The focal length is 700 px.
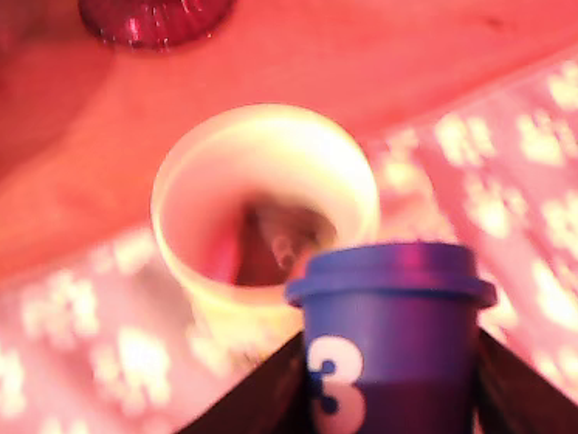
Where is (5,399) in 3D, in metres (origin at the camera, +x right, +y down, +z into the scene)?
(-0.115, 0.075, 0.305)

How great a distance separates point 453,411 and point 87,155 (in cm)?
30.4

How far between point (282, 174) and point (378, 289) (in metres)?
0.199

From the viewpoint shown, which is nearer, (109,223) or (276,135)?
(276,135)

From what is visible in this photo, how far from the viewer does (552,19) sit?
40.5cm

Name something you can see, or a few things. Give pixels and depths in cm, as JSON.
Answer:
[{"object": "coffee capsule", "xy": [386, 389], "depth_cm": 10.1}]

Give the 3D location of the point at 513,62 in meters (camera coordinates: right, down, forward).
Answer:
(0.129, -0.089, 0.389)

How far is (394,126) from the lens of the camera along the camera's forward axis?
369mm

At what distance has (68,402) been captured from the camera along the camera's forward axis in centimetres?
30.2

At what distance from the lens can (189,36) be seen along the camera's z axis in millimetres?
407

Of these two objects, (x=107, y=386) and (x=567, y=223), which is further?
(x=567, y=223)

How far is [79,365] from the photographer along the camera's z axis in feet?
1.016

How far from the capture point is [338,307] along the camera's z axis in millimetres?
105

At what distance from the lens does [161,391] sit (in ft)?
0.989

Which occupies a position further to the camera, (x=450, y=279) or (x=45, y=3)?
(x=45, y=3)

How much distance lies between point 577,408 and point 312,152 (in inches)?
7.82

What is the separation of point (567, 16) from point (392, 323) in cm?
36.8

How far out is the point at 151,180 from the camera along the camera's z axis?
36.0 centimetres
